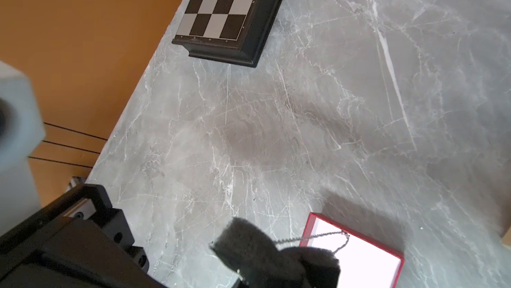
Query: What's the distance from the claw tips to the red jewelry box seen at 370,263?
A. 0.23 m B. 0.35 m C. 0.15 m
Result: C.
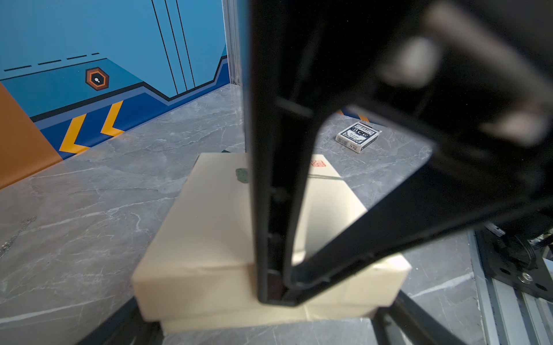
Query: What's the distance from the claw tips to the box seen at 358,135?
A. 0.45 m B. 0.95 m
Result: A.
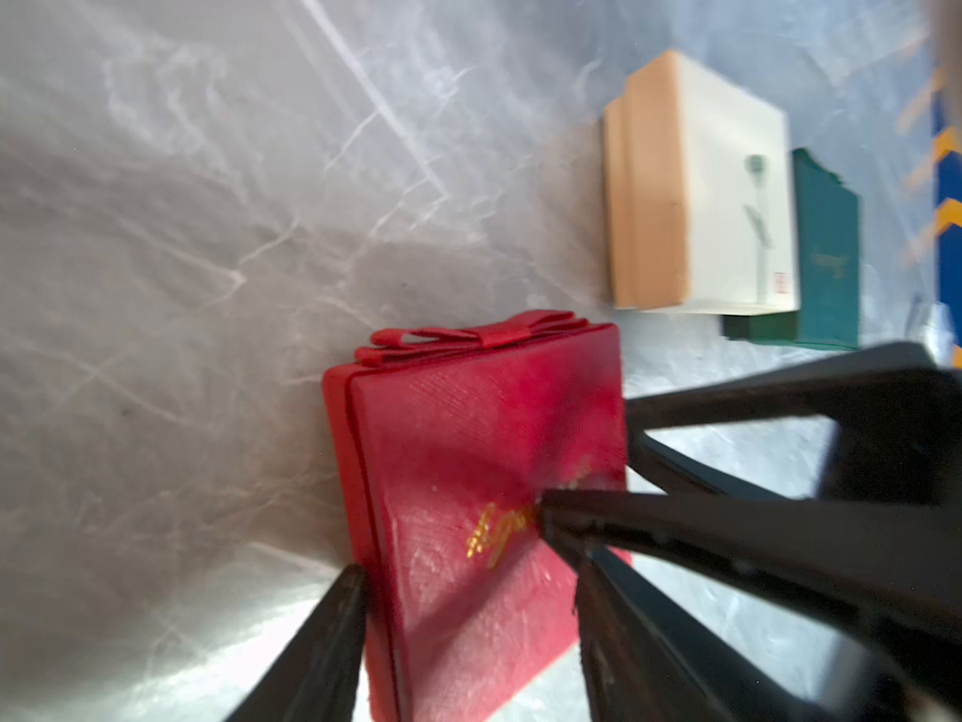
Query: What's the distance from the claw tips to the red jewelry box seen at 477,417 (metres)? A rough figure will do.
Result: 0.04 m
